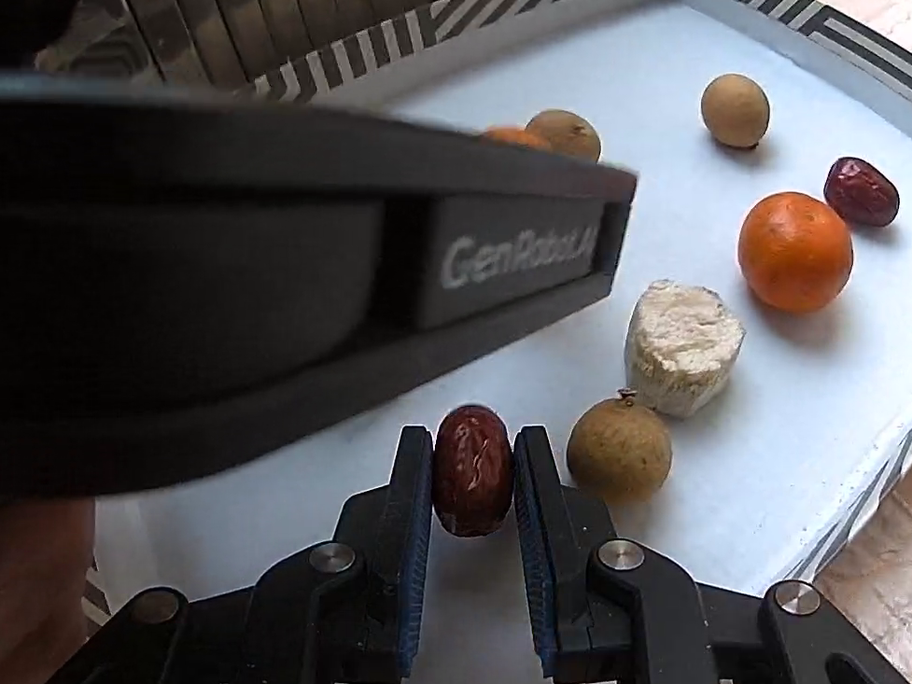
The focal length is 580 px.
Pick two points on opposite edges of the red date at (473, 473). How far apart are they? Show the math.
Physical size ~ 2.8 cm
Endpoints: (473, 404), (473, 537)
Size in the image = 537 - 404 = 133 px
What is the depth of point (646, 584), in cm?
6.9
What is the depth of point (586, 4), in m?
0.25
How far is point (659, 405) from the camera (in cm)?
13.0
